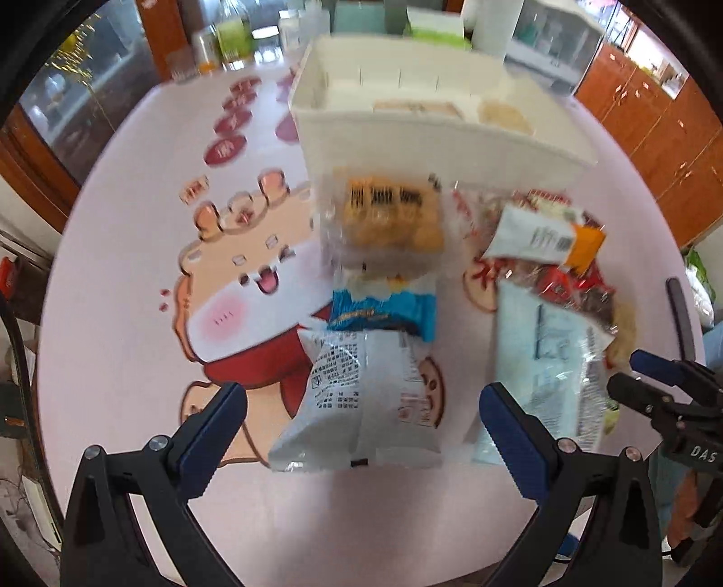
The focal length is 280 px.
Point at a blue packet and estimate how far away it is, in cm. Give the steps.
Pixel: (365, 300)
Opposite edges: (332, 295), (435, 308)
Size in the image = √((435 − 332)² + (308 − 295)²) = 104 px
Physical size ≈ 7.4 cm
Distance from the camera = focal length × physical size ÷ size in the image = 280 × 7.4 ÷ 104 = 19.9 cm
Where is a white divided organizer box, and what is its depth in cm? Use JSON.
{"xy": [385, 119], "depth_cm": 17.4}
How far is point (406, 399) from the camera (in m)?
0.137
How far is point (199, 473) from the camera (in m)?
0.063
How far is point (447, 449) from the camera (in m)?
0.177
